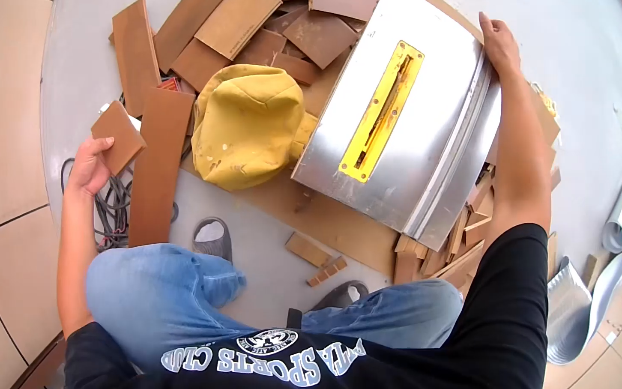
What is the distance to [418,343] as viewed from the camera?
0.387 m

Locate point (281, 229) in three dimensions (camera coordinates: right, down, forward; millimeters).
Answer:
(-81, 95, 714)

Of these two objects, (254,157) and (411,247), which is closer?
(254,157)

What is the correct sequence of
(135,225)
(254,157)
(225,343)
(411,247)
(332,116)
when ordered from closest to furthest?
(225,343) → (332,116) → (254,157) → (135,225) → (411,247)

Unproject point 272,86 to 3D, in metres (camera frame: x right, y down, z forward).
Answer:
(-0.069, -0.204, 0.466)

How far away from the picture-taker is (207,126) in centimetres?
54.0

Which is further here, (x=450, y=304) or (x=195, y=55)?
(x=195, y=55)

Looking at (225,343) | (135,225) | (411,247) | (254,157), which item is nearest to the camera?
(225,343)

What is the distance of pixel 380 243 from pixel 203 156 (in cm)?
52.5

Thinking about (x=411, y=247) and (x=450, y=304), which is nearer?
(x=450, y=304)

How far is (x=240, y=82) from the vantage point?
1.598ft

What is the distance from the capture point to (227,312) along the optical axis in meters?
0.755

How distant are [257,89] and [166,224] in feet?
1.455

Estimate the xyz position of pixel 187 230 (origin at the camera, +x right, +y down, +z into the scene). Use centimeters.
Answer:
(-35.8, 10.3, 70.6)

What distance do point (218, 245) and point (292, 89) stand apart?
44.4 centimetres

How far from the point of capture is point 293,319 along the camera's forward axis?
47.9 centimetres

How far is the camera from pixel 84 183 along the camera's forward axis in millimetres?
328

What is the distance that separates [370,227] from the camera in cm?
72.0

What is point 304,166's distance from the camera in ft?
1.300

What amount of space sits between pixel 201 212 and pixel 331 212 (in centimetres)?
36.0

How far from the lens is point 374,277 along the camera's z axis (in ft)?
2.529

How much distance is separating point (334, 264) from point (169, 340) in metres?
0.514

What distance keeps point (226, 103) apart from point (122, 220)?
49.7cm
